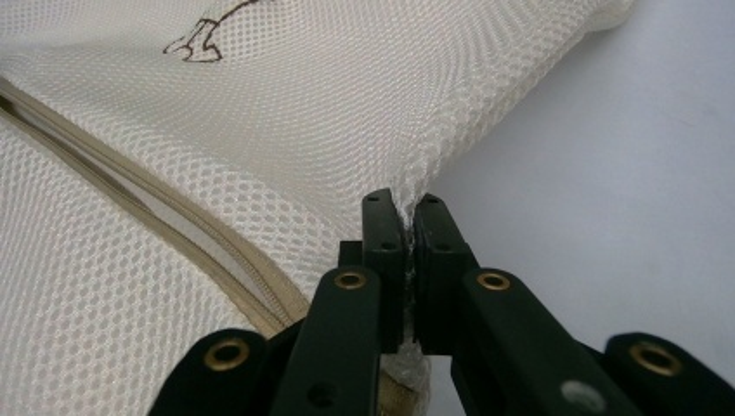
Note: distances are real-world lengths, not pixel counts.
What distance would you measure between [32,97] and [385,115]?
8.02 inches

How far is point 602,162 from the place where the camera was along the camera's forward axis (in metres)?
0.17

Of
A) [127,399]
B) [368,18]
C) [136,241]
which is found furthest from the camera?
[368,18]

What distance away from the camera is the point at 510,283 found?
68 mm

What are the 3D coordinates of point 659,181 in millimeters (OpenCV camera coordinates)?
(125, -11, 160)

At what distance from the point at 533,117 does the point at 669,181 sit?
0.06 metres

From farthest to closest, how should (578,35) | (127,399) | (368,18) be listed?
1. (368,18)
2. (578,35)
3. (127,399)

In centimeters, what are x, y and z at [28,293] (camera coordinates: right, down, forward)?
(-12.5, 3.2, 13.9)

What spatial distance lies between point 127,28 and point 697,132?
0.34m

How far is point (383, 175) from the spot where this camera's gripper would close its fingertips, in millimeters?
47

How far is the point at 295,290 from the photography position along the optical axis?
0.335 ft

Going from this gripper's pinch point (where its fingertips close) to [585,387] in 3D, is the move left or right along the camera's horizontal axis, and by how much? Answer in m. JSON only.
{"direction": "right", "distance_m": 0.018}

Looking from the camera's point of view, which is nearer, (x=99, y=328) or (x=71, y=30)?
(x=99, y=328)

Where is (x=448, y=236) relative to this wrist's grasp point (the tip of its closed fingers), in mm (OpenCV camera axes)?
(9, 0, -32)

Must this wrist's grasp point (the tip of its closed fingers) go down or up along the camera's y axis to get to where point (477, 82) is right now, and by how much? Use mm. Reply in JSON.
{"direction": "up", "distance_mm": 51}

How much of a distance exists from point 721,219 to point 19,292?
10.80 inches

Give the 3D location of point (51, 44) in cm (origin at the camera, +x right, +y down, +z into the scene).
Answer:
(-22.3, -11.5, 26.4)

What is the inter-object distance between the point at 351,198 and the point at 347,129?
43 millimetres

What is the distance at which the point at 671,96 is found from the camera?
0.18 metres

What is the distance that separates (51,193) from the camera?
17.0cm

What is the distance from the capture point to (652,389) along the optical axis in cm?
5.0

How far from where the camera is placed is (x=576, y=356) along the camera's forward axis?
0.05 m

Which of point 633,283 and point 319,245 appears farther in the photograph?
point 633,283

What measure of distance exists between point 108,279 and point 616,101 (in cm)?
23.3

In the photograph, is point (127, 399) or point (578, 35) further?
point (578, 35)

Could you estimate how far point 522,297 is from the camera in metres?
0.06

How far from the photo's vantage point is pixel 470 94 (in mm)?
127
